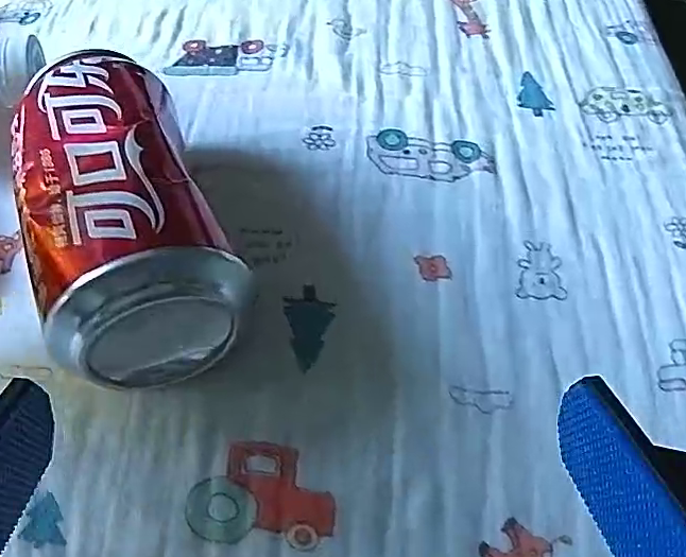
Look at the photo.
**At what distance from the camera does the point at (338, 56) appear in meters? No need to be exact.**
0.31 m.

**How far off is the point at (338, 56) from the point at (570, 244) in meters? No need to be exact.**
0.14 m.

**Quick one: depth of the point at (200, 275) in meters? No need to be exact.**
0.17 m.

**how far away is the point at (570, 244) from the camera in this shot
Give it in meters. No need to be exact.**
0.25 m.

